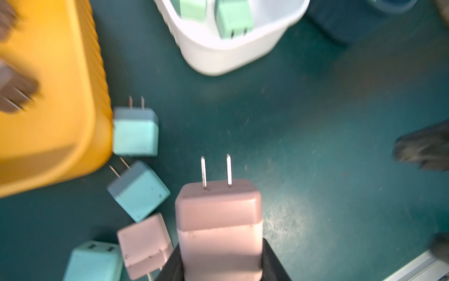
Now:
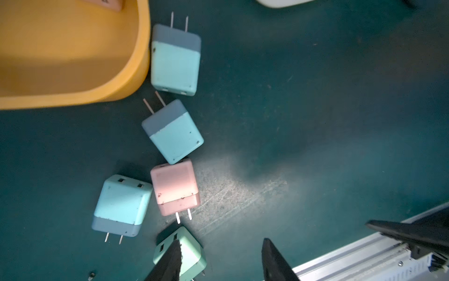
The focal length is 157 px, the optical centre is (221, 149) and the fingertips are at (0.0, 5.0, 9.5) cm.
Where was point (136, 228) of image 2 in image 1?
out of view
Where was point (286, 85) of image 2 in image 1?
[245, 128]
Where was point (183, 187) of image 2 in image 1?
[150, 245]
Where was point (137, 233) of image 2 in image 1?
out of view
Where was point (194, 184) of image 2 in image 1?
[162, 239]
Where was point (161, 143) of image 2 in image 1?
[125, 203]
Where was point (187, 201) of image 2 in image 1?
[157, 259]
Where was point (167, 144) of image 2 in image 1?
[131, 203]
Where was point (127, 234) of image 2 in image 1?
out of view
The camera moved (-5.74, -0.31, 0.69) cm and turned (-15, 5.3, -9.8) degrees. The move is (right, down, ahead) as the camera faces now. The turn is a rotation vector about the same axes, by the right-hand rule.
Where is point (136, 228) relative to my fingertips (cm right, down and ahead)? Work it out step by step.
Match in image 1: out of view, so can't triangulate
Depth ≈ 15.1 cm
Right of the camera ≈ -8.2 cm
Down from the camera ≈ 7.0 cm
From the fingertips = (right, down, depth) - fingertips = (-8.2, 7.0, 15.1) - (0.0, 5.0, 9.5) = (-8.2, 2.0, 5.6) cm
Is that point where the fingertips would close? no
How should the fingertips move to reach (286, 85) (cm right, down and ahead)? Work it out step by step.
Match in image 1: (245, 128)
Lens distortion: small
With the camera's turn undone = (245, 128) rotated by (15, -5.3, 9.8) degrees = (238, 88)
Shift in x = 238 - 286 = -48 px
Pixels from centre = 238 - 221 = 17 px
Depth = (focal length · move right - pixels from centre · move ahead) / shift = (157 · (-5.74) - 17 · 0.69) / (-48) = (-901.18 - 11.73) / (-48) = -912.91 / (-48) = 19.0 cm
Right of the camera ≈ 7.8 cm
Down from the camera ≈ -7.3 cm
From the fingertips = (right, down, depth) - fingertips = (7.8, -7.3, 19.0) - (0.0, 5.0, 9.5) = (7.8, -12.3, 9.5) cm
Is that point where the fingertips would close? no
